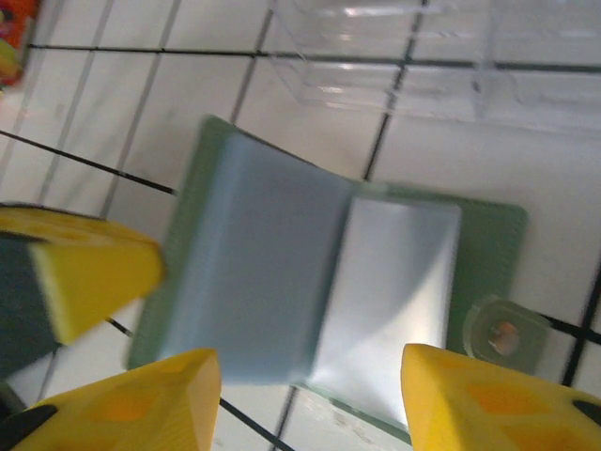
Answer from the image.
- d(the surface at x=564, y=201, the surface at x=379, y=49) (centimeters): 11
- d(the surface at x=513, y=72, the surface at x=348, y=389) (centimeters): 15
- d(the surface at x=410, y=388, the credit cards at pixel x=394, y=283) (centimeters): 8
